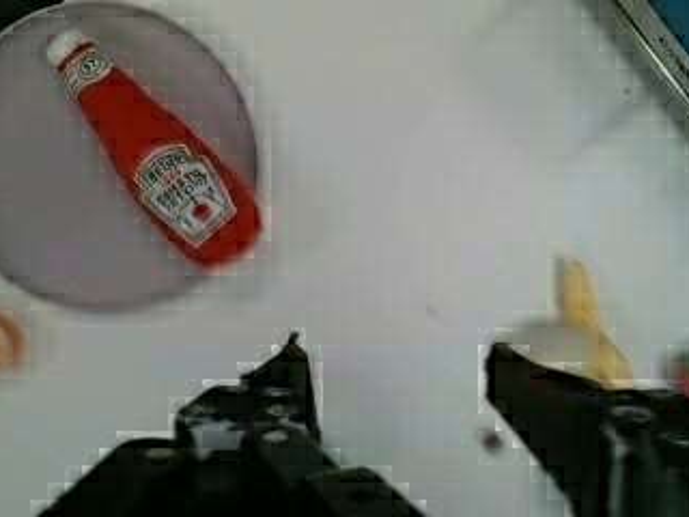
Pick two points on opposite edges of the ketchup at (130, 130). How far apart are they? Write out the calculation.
Actual size ≈ 21.8 cm
Opposite edges: (50, 46), (244, 251)
Size in the image = sqrt((244 - 50)^2 + (251 - 46)^2) = 282 px
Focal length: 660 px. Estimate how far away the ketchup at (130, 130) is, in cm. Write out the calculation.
Depth = focal length * actual size / size in the image = 660 * 21.8 / 282 = 51.0 cm
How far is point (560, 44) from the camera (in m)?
0.562
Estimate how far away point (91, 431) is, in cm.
53.8
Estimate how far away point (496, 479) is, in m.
0.548
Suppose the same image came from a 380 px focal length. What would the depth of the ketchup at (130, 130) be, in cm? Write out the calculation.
Depth = focal length * actual size / size in the image = 380 * 21.8 / 282 = 29.4 cm
